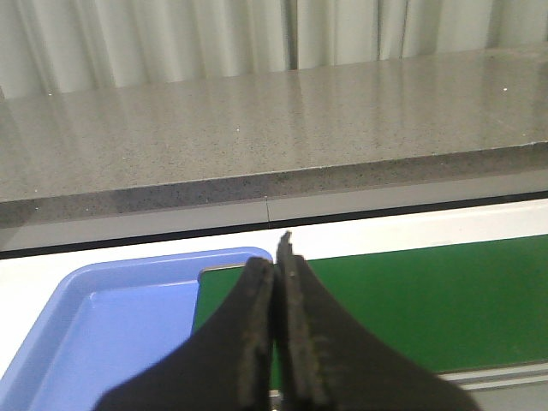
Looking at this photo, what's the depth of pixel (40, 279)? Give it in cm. approx. 58cm
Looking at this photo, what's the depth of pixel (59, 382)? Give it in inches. approx. 17in
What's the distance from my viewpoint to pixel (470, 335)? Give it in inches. approx. 14in
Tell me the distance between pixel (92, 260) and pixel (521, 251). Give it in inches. approx. 21in
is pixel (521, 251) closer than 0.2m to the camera no
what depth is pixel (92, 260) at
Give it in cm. approx. 61cm
